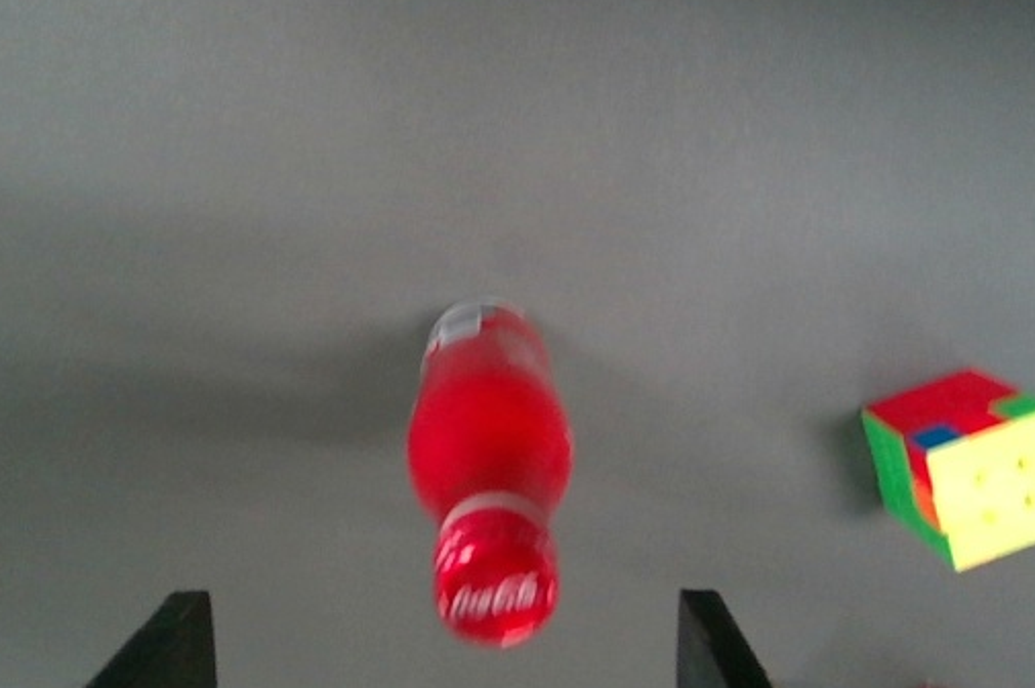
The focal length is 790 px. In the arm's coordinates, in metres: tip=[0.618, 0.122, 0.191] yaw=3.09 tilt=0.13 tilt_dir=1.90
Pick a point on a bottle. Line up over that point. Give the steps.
Bottle: pixel (490, 467)
Going straight down, the gripper lands at: (439, 510)
Error right in the image ≈ 0.013 m
Error up in the image ≈ 0.004 m
Image right, in the arm's axes = (cos(yaw), sin(yaw)) = (cos(3.09), sin(3.09)) = (-0.999, 0.052)
Image up, in the arm's axes = (-sin(yaw), cos(yaw)) = (-0.052, -0.999)
Move = error right · image right + error up · image up = 0.013 · (-0.999, 0.052) + 0.004 · (-0.052, -0.999) = (-0.013, -0.003) m
New position = tip + move = (0.618, 0.122) + (-0.013, -0.003) = (0.605, 0.119) m
Distance to move = √((-0.013)² + (-0.003)²) = 0.013 m
Lined up before the move (within 0.02 m)? 0.013 < 0.02, so yes
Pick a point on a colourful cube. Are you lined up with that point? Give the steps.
Colourful cube: pixel (970, 467)
Going straight down, the gripper lands at: (439, 510)
Error right in the image ≈ 0.216 m
Error up in the image ≈ -0.049 m, after correcting for the viewing angle (in raw pixels, the point is above the landing spot)
Image right, in the arm's axes = (cos(yaw), sin(yaw)) = (cos(3.09), sin(3.09)) = (-0.999, 0.052)
Image up, in the arm's axes = (-sin(yaw), cos(yaw)) = (-0.052, -0.999)
Move = error right · image right + error up · image up = 0.216 · (-0.999, 0.052) + (-0.049) · (-0.052, -0.999) = (-0.213, 0.060) m
New position = tip + move = (0.618, 0.122) + (-0.213, 0.060) = (0.405, 0.182) m
Distance to move = √((-0.213)² + 0.060²) = 0.221 m
Lined up (within 0.02 m)? 0.221 ≥ 0.02, so no
